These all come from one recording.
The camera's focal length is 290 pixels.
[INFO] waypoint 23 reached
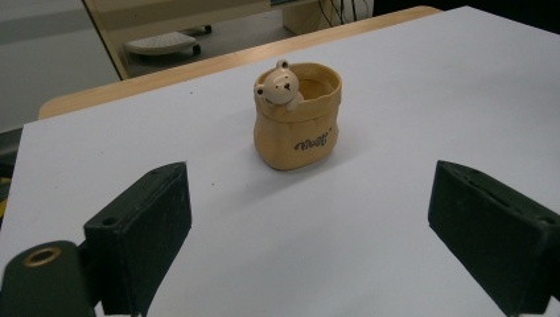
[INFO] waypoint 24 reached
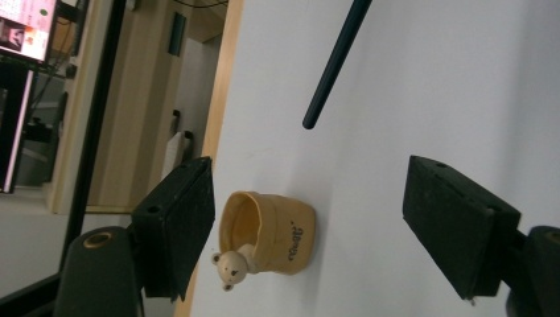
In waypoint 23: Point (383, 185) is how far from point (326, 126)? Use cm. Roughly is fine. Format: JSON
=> {"answer_cm": 8}
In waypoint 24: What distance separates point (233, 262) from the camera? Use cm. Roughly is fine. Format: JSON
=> {"answer_cm": 24}
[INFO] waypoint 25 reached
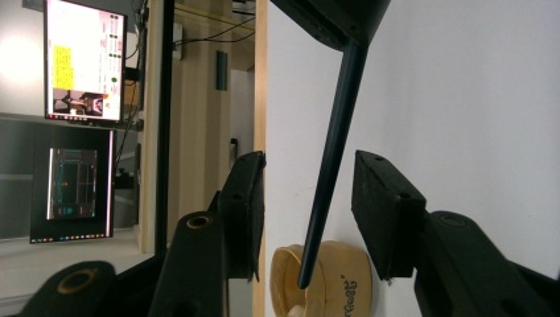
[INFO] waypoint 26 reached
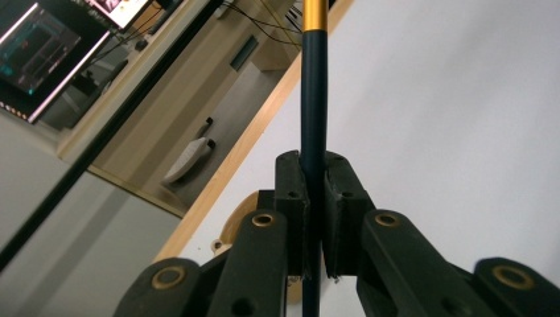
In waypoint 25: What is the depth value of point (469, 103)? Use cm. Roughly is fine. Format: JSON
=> {"answer_cm": 20}
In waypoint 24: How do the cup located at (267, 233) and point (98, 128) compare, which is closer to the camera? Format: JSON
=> {"answer": "cup located at (267, 233)"}
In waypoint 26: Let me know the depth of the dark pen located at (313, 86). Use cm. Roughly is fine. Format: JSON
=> {"answer_cm": 8}
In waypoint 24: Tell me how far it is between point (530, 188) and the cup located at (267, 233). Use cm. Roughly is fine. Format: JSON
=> {"answer_cm": 19}
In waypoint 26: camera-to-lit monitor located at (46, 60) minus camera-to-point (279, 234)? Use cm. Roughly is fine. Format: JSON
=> {"answer_cm": 139}
